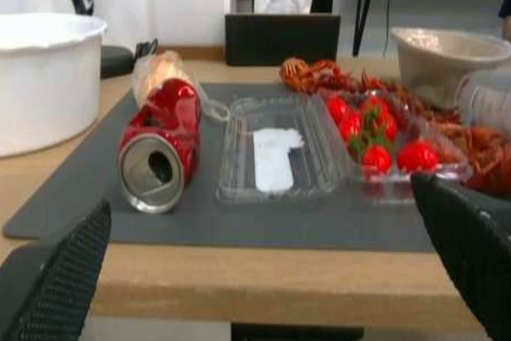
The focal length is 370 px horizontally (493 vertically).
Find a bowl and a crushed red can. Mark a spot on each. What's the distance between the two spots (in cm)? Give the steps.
Bowl: at (5, 84), depth ≈ 36.3 cm
Crushed red can: at (158, 159), depth ≈ 29.7 cm
Gap in the image plane ≈ 17.5 cm
Depth gap = 36.3 - 29.7 = 6.6 cm
Straight-line distance = sqrt(gap in the image plane^2 + depth gap^2) = sqrt(17.5^2 + 6.6^2) = 18.7 cm
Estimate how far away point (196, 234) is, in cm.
27.9
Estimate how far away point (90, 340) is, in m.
1.172
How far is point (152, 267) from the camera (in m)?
0.249
